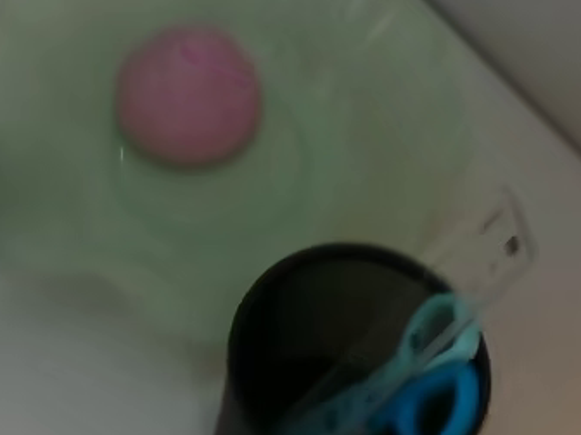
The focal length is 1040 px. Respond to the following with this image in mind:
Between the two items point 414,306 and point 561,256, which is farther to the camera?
point 561,256

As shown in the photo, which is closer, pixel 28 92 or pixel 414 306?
pixel 414 306

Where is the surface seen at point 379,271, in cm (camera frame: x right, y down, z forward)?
(3.0, 1.8, 35.1)

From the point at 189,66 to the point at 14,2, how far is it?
0.303 feet

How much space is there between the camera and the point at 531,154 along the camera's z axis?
19.90 inches

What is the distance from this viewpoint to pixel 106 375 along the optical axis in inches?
16.57

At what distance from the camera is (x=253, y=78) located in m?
0.466

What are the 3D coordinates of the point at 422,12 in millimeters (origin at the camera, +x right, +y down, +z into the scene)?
(63, -98, 498)

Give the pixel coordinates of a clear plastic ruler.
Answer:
(493, 244)

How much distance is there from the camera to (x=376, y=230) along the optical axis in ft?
1.529

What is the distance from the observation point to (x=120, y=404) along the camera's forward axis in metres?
0.416

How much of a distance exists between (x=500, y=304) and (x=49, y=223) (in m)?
0.199

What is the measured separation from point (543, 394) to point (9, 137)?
10.03 inches

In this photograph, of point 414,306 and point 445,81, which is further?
point 445,81

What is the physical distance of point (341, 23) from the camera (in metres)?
0.499

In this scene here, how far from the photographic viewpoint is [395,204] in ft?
1.552

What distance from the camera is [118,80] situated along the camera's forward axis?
461mm

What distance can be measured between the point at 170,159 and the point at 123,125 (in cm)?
2.6
